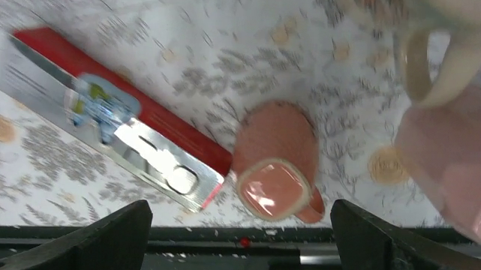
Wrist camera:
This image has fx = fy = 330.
does the gripper's pointing line pass within 50 mm of the pink mug seen at (275, 156)
yes
Tell me the along-axis distance from the gripper's tips to the pink mug seen at (275, 156). Answer in millimeters. Reply in plain English.
Something like 43 mm.
